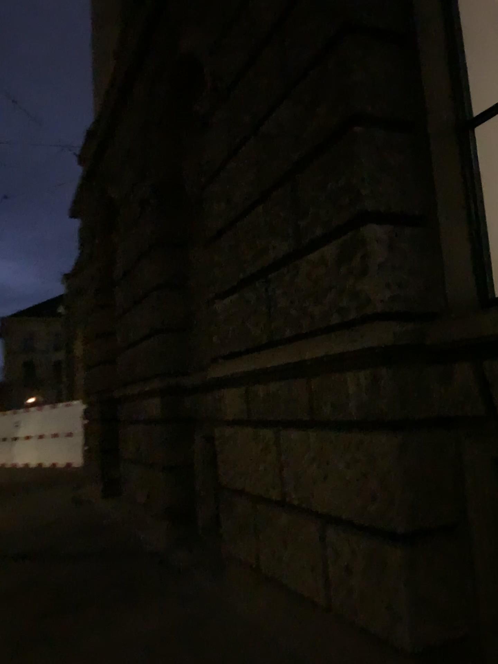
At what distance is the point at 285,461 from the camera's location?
3.47m

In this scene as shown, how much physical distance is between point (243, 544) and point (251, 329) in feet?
5.24

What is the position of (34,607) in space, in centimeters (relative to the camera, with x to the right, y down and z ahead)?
(-166, 218, 429)

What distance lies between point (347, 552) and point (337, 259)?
60.6 inches

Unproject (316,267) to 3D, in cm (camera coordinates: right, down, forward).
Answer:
(39, -33, 316)

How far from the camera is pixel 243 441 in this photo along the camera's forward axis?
13.3 feet

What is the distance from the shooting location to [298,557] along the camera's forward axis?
10.9 ft

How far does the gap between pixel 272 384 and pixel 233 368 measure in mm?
623

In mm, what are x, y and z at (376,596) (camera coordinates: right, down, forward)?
(606, 1285, 2625)

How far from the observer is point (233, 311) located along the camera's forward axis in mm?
4180

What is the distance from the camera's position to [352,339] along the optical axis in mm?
2893

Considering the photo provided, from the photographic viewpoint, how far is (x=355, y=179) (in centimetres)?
288

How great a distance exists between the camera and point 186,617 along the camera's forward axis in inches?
155

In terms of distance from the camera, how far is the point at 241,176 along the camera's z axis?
406 centimetres

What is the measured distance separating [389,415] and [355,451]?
277 mm

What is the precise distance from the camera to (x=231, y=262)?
4.21 m
